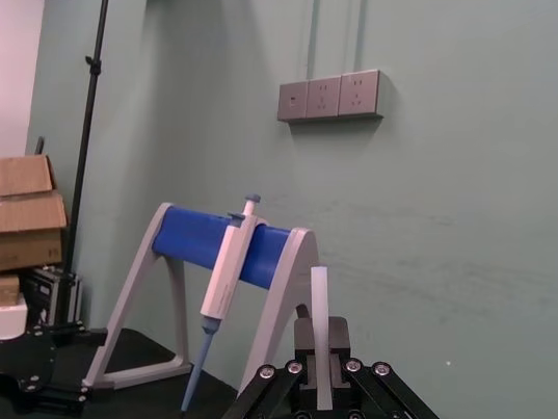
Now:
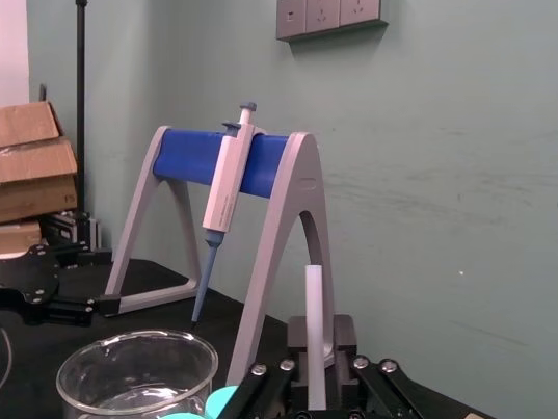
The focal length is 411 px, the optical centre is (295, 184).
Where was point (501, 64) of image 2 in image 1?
[486, 165]
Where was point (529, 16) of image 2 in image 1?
[511, 124]
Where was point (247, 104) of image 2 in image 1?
[252, 196]
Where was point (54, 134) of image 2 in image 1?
[47, 187]
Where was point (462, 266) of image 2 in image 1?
[449, 356]
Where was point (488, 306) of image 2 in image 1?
[475, 400]
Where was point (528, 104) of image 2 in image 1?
[511, 203]
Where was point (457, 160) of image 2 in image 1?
[445, 250]
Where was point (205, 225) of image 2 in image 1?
[203, 311]
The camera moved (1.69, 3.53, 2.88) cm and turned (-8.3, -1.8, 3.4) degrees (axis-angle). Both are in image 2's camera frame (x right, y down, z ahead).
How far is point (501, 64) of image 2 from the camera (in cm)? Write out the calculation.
In image 1: (486, 165)
Lens distortion: small
With the camera's turn undone = (486, 165) rotated by (8.3, 1.8, -3.4) degrees = (503, 92)
Shift in y = 92 - 64 = 28 px
Pixels from centre = 92 - 184 = -92 px
Depth = (focal length * move down - pixels from centre * move ahead) / shift = (411 * 3.53 - (-92) * 2.88) / 28 = (1450.83 - (-264.96)) / 28 = 1715.79 / 28 = 61.3 cm
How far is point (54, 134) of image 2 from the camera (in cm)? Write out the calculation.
In image 1: (47, 187)
Lens distortion: small
With the camera's turn undone = (47, 187) rotated by (8.3, 1.8, -3.4) degrees = (62, 142)
Shift in x = 62 - 54 = 8 px, too small to triangulate
Depth by eye: about 165.0 cm
